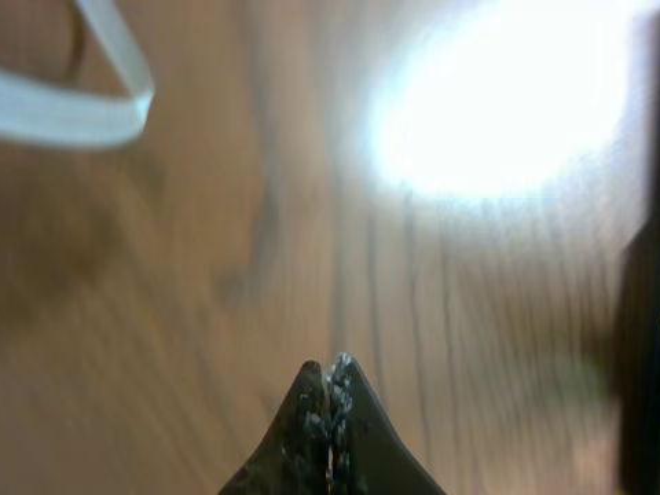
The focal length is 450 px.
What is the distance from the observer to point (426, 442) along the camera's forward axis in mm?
234

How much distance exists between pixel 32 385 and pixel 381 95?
17.6 centimetres

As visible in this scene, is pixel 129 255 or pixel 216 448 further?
pixel 216 448

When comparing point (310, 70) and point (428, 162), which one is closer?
point (310, 70)

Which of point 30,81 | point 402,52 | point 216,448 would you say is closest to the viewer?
point 30,81

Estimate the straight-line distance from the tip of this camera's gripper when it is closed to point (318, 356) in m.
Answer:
0.104

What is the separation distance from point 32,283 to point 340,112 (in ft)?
0.420

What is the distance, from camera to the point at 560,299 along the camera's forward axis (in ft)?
0.710

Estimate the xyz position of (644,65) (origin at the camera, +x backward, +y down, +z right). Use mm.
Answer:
(-180, -73, 126)

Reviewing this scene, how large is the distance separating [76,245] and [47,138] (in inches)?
1.49

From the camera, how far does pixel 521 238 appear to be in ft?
0.652

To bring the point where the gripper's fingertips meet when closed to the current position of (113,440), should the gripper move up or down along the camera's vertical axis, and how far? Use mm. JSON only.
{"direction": "down", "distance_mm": 50}

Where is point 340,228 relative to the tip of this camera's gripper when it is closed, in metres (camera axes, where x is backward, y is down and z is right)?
(-0.083, -0.042, 0.006)

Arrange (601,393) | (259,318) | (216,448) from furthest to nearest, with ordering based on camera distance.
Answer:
(601,393)
(216,448)
(259,318)

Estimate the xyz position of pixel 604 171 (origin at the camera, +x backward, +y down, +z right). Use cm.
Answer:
(-19.5, -3.3, 11.9)

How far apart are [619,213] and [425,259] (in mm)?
95

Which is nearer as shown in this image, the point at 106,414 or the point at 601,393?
the point at 106,414

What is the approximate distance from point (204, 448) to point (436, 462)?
4.86 inches

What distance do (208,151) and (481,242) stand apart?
0.393ft

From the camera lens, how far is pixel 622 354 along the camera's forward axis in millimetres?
241

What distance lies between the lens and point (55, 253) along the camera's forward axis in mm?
157

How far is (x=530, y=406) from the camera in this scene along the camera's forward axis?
24.1 cm

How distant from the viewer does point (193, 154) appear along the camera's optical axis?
0.155 meters

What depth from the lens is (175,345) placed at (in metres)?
0.181

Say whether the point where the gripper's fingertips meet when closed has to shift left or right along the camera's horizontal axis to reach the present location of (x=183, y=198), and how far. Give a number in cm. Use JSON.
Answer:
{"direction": "left", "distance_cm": 5.1}

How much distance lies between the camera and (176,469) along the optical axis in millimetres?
205

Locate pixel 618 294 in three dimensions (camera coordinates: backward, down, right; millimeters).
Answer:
(-224, 24, 144)
